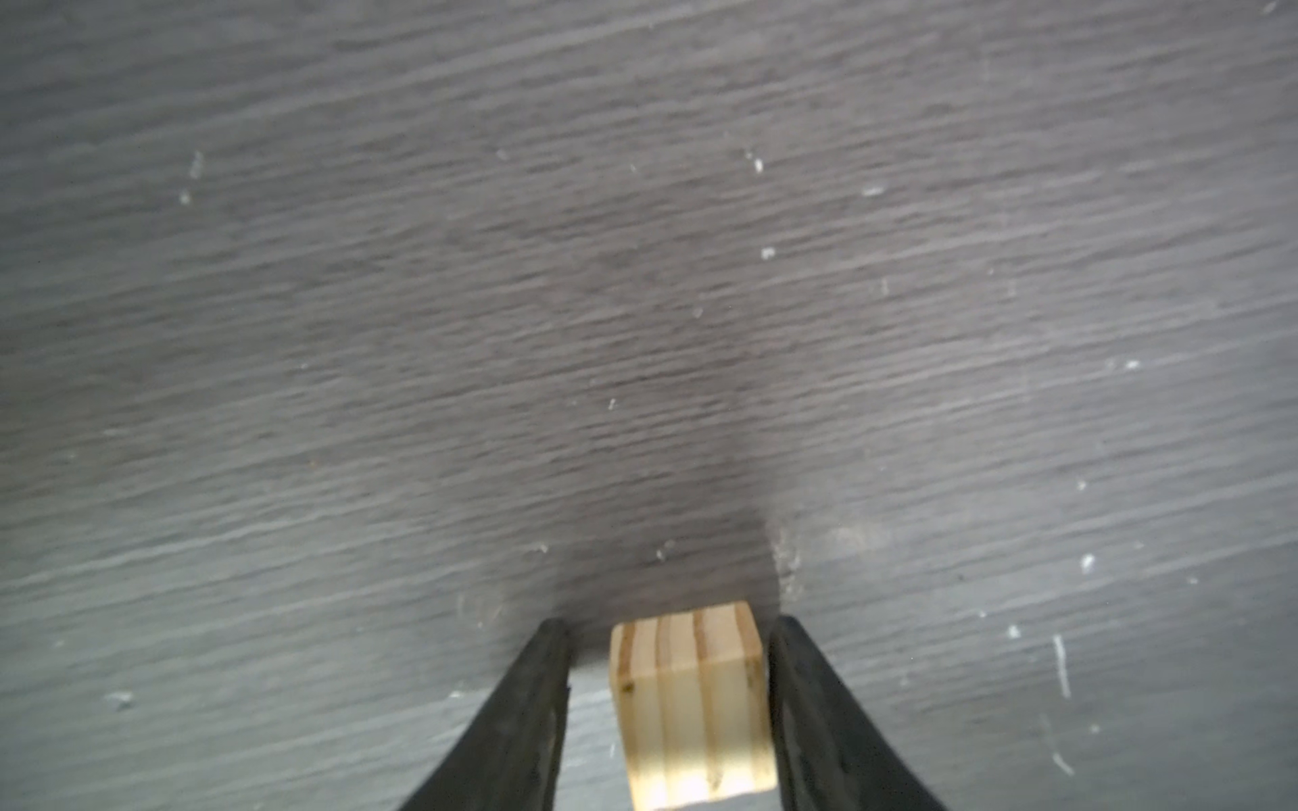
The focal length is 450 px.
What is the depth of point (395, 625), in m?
0.093
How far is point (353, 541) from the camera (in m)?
0.089
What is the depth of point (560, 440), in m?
0.087
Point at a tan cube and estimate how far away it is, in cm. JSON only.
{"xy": [687, 663], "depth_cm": 7.8}
